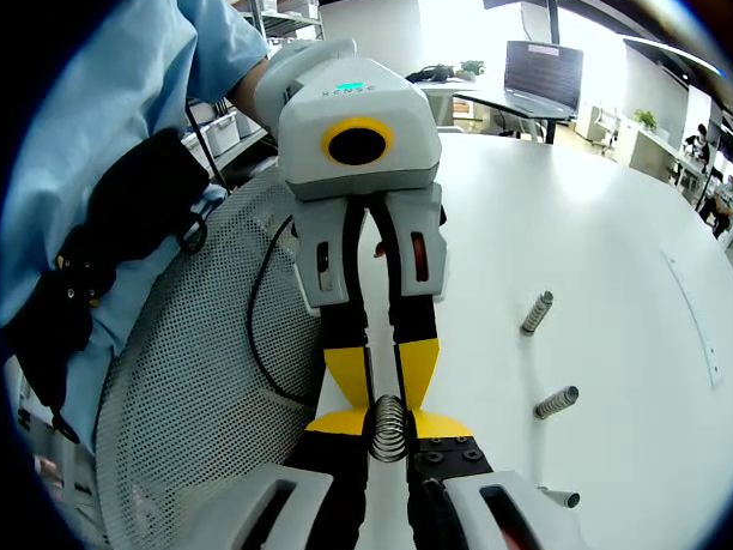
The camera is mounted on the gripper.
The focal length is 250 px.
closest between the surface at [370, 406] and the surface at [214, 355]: the surface at [370, 406]
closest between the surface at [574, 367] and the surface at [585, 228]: the surface at [574, 367]
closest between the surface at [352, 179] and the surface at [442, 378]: the surface at [352, 179]
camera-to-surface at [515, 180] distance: 40.8 cm
